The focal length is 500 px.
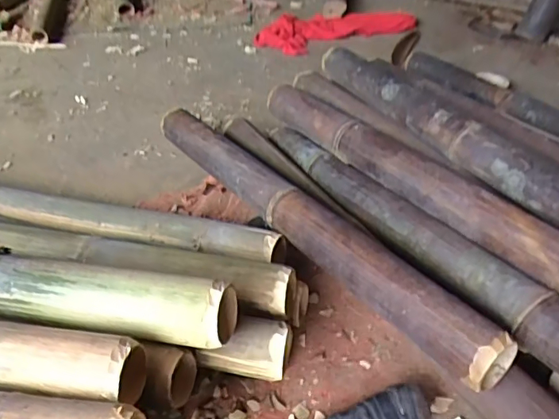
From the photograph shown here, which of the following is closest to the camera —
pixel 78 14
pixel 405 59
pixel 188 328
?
pixel 188 328

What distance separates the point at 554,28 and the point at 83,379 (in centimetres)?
114.1

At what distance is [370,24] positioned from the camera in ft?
4.186

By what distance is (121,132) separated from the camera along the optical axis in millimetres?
995

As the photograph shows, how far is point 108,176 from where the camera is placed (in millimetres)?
875

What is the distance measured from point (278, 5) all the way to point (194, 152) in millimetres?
1214

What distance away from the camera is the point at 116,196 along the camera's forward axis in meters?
0.836

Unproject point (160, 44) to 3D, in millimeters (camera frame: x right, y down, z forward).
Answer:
(-333, -462, 1392)

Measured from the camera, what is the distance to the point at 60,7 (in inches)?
60.22

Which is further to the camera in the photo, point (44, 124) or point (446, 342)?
point (44, 124)

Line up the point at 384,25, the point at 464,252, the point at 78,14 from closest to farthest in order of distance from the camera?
1. the point at 464,252
2. the point at 384,25
3. the point at 78,14

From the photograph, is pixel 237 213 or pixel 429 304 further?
pixel 237 213

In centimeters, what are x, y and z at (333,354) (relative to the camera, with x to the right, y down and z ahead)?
(6.1, 16.2, 55.4)

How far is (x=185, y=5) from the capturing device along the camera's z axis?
5.490 feet

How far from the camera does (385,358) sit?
546 millimetres

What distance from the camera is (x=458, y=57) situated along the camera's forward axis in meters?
1.084

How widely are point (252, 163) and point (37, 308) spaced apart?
1.104ft

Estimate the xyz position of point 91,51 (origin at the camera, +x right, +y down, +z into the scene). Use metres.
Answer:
(-0.497, -0.417, 1.314)

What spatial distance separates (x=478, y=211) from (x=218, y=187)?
40.6 cm

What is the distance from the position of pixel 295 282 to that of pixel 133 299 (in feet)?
0.609

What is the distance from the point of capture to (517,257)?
50.8 centimetres

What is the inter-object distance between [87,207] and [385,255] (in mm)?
410

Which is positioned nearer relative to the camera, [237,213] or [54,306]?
[54,306]
